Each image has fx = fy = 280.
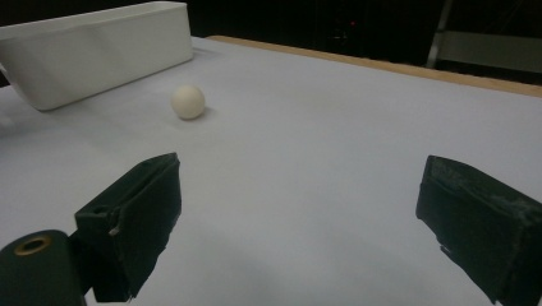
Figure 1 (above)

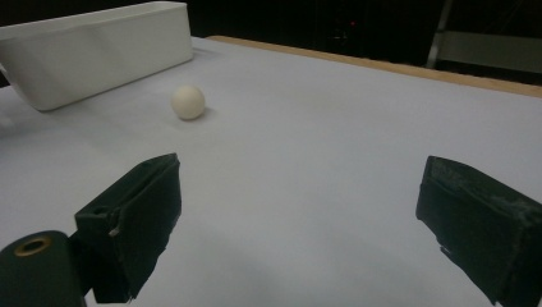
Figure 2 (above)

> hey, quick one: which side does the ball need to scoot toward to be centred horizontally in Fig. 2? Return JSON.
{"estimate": "right"}
